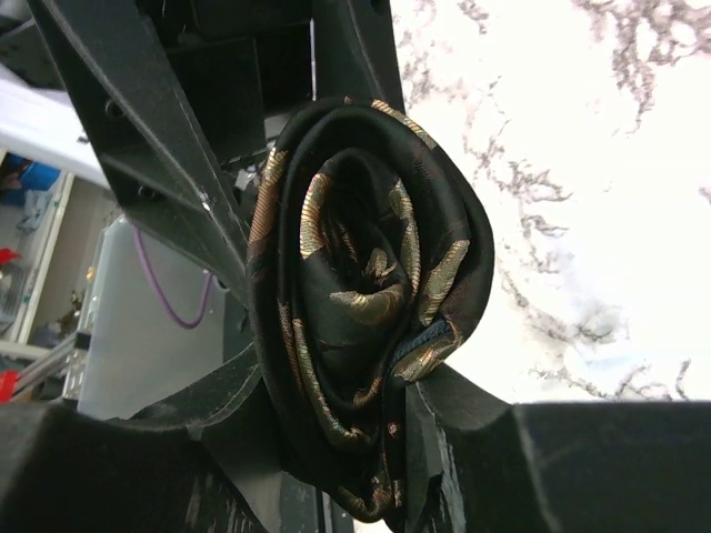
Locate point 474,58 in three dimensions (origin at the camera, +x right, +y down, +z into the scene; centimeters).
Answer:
(11.2, -20.3, 41.8)

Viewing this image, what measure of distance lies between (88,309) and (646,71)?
32.53 inches

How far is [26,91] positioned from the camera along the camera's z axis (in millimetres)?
360

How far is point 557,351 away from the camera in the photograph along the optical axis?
27.9 cm

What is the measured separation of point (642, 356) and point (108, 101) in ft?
0.937

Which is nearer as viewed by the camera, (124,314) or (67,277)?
(124,314)

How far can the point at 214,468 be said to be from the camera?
0.207ft

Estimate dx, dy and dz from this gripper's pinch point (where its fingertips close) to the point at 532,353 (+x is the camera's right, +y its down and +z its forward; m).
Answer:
(0.122, 0.037, 0.139)

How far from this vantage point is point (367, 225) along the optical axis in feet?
0.339

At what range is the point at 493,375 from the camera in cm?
30.0

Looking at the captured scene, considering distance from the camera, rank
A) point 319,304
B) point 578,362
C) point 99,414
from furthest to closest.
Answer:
point 99,414 → point 578,362 → point 319,304

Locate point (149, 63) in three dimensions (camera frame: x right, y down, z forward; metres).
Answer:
(-0.053, -0.052, 0.109)

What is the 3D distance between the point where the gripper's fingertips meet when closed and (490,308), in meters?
0.198

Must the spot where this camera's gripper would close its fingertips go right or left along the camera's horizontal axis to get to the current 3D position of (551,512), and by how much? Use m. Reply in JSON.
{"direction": "right", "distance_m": 0.020}

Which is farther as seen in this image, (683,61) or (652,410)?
(683,61)

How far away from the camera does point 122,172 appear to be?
14.4cm

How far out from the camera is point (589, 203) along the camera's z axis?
29.9 centimetres

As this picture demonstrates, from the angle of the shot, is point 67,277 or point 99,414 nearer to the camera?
point 99,414

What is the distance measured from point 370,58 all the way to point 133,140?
8.0cm

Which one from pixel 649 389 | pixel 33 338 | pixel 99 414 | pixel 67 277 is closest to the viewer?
pixel 649 389

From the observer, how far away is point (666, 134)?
28.2 cm

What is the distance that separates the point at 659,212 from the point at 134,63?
293mm

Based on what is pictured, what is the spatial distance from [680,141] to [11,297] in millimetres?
2147

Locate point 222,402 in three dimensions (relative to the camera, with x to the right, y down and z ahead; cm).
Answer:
(-2.4, 2.4, 7.8)

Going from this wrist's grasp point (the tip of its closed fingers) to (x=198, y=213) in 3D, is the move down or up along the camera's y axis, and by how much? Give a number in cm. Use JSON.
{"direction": "up", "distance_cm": 3.6}

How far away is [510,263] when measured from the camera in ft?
1.052

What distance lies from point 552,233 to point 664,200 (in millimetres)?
69
